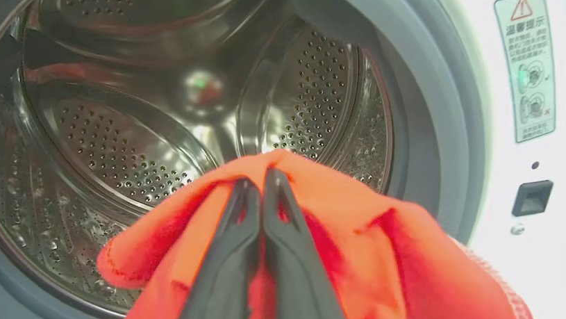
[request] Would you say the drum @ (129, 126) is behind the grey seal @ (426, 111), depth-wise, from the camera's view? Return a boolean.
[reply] true
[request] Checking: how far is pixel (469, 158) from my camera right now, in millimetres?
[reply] It's 179 millimetres away.
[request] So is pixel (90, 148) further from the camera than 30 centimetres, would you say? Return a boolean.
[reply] true
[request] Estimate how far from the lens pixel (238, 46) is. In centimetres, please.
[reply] Looks like 42.6 centimetres.
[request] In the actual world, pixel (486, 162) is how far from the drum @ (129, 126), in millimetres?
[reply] It comes to 425 millimetres.
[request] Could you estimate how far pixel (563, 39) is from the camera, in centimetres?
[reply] Its depth is about 15.6 centimetres.
